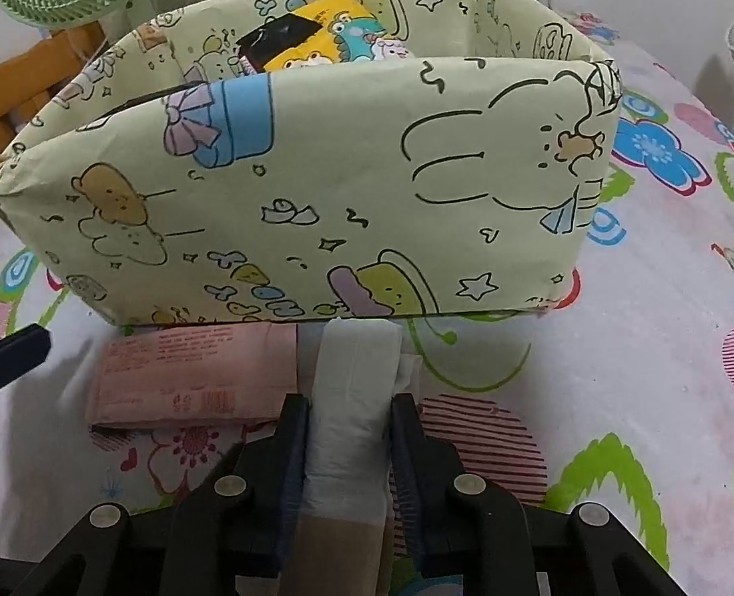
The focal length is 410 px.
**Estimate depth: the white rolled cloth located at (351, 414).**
Approximately 11.4 cm

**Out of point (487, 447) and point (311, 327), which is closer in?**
Point (487, 447)

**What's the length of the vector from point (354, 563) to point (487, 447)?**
Approximately 5.6 cm

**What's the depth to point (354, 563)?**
Approximately 9.2 cm

